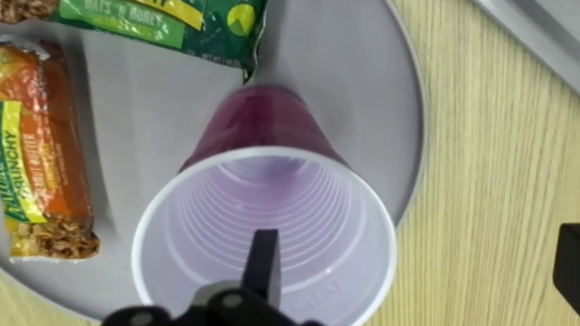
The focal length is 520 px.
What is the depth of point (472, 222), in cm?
32.4
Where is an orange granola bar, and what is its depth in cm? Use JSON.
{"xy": [36, 145], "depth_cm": 24.4}
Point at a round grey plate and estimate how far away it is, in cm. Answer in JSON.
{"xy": [148, 95], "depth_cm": 26.8}
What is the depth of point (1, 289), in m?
0.32
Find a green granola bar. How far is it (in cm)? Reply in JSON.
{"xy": [142, 2], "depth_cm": 22.1}
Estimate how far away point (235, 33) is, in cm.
23.2
